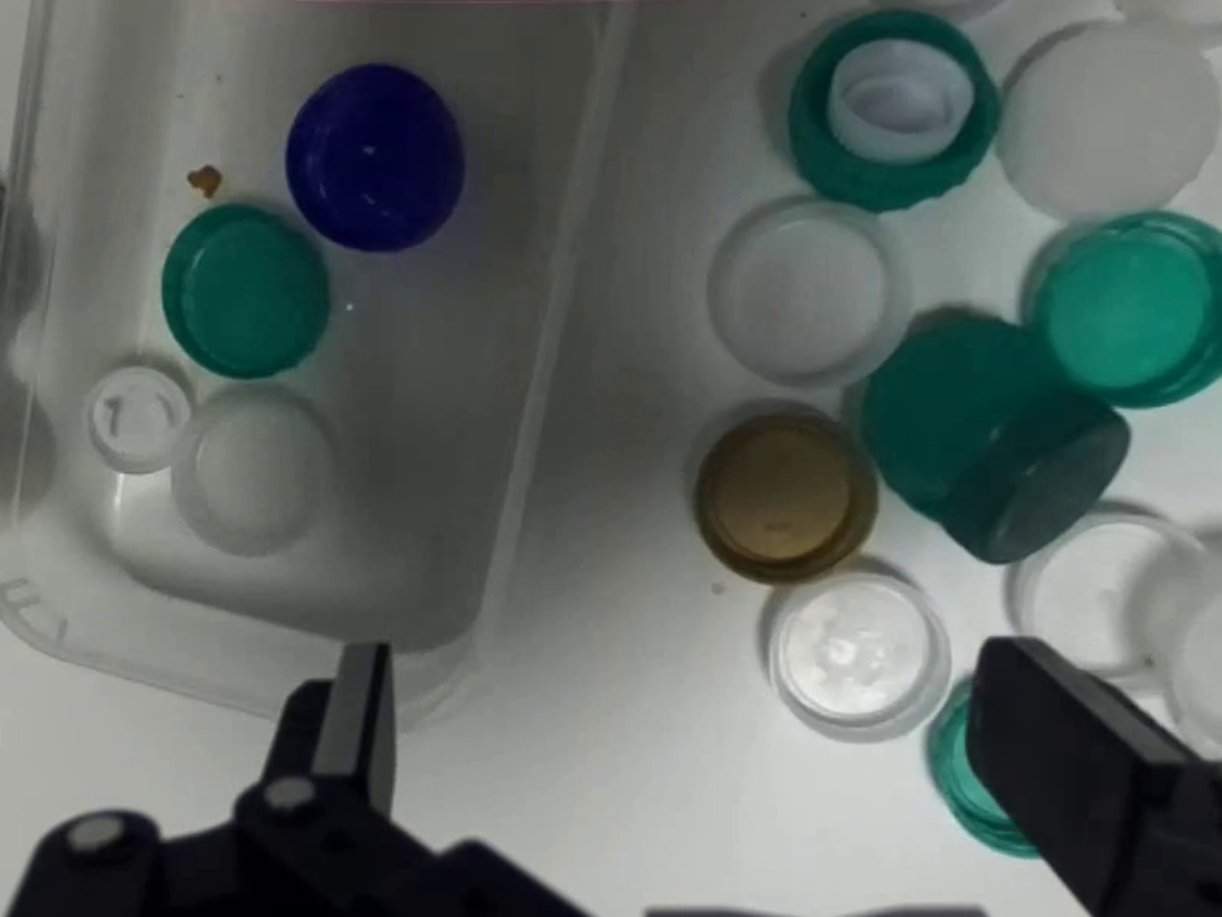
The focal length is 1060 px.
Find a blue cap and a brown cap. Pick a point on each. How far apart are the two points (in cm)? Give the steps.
Blue cap: at (374, 155), depth ≈ 24.4 cm
Brown cap: at (787, 495), depth ≈ 24.3 cm
Difference in the image plane ≈ 12.3 cm
Depth difference = 24.4 - 24.3 = 0.1 cm
Straight-line distance = √(difference in the image plane² + depth difference²) = √(12.3² + 0.1²) = 12.3 cm
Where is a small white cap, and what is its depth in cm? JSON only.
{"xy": [138, 418], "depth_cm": 26.4}
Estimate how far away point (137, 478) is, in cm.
27.3
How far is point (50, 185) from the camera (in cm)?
26.9
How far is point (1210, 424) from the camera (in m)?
0.228
